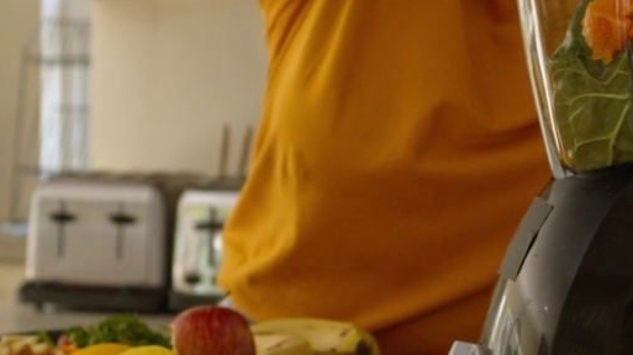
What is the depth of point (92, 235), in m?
2.711
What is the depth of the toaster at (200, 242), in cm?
263.1
